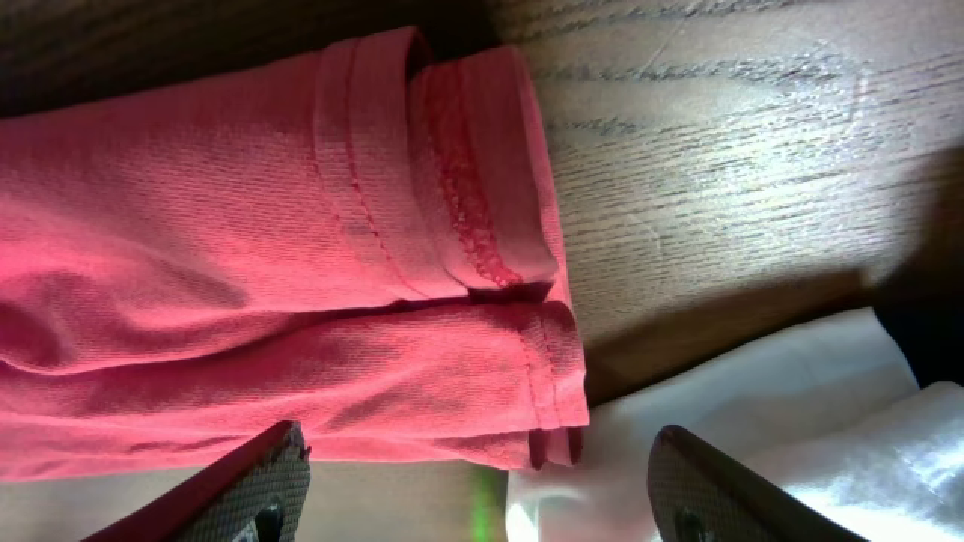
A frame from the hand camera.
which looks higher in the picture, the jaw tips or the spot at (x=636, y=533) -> the jaw tips
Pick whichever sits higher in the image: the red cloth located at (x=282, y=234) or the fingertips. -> the red cloth located at (x=282, y=234)
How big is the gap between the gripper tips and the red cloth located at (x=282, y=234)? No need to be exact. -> 5cm
